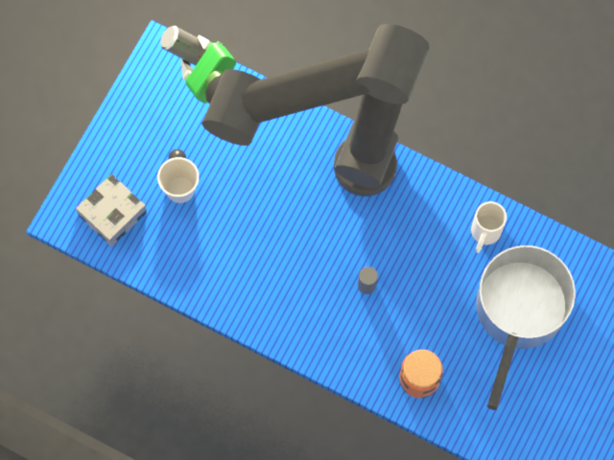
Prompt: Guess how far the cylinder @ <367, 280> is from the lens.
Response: 13.7 ft.

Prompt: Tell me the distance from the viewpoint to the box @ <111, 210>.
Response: 13.9 ft.

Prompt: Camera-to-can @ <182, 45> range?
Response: 13.1 ft.

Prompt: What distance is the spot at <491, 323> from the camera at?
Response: 13.5 ft.

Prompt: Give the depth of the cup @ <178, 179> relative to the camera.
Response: 14.1 ft.

